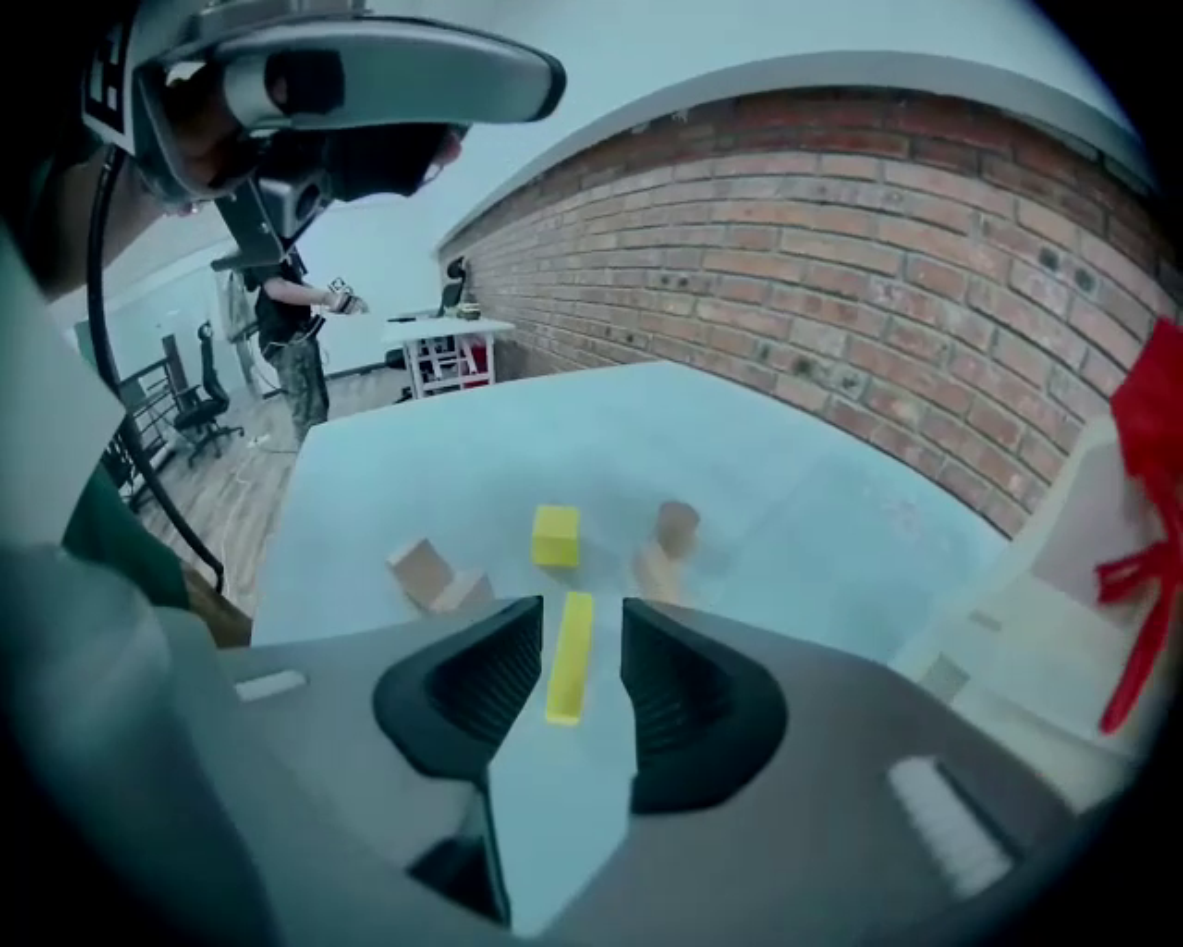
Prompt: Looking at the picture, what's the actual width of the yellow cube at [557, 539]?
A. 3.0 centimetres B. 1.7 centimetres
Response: A

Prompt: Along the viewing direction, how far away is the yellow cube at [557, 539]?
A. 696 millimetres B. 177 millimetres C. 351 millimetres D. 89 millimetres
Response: B

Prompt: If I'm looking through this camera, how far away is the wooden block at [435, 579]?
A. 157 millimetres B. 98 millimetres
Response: A

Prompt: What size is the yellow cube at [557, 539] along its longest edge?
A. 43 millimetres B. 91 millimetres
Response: A

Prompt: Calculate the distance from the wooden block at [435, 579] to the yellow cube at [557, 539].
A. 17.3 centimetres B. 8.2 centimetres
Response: B

